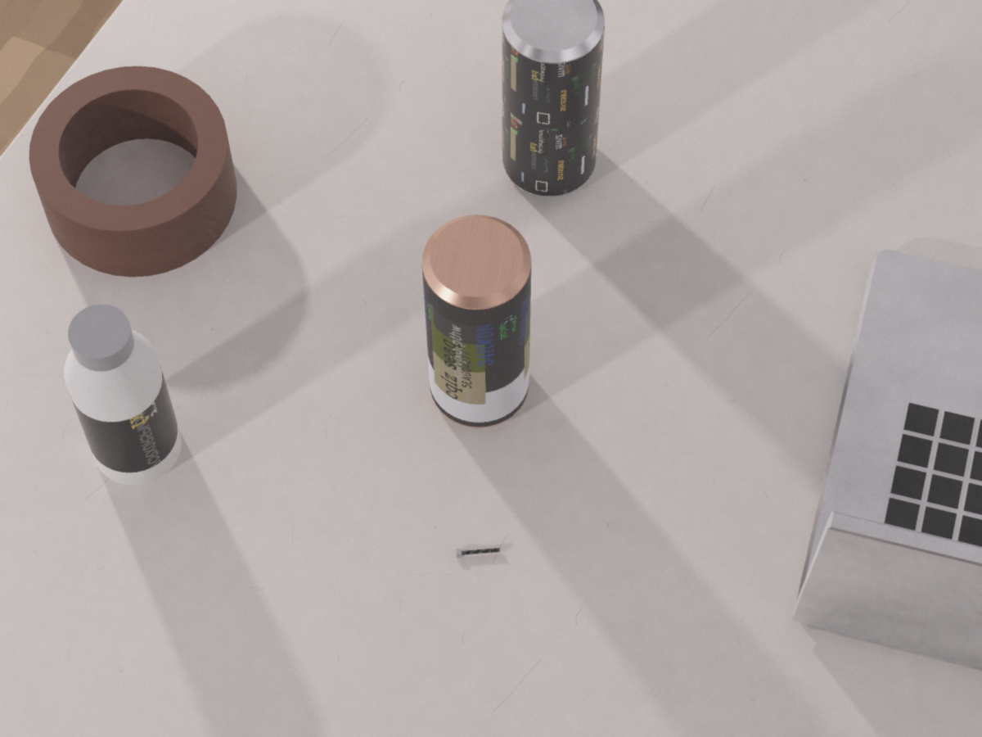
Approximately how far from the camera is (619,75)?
1.266m

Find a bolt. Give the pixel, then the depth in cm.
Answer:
(488, 550), 112.1 cm

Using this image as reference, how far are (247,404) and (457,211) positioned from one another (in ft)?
0.541

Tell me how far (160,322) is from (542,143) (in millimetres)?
229

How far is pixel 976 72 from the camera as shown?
1.266 m

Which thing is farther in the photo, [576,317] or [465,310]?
[576,317]

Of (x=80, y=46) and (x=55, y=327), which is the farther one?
(x=80, y=46)

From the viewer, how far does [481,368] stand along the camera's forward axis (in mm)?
1095

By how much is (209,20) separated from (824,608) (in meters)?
0.515

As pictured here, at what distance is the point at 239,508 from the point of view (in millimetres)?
1136

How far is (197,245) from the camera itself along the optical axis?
1.200 meters

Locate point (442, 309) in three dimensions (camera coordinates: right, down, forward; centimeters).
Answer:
(-2.4, -2.8, 105.5)

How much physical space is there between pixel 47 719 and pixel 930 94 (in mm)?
604

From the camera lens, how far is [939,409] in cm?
114.8

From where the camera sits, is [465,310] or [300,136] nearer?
[465,310]

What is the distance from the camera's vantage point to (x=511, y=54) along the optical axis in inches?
44.22

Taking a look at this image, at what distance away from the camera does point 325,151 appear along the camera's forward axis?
124.2cm

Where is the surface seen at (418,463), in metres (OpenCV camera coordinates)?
(-0.038, 0.050, 1.148)
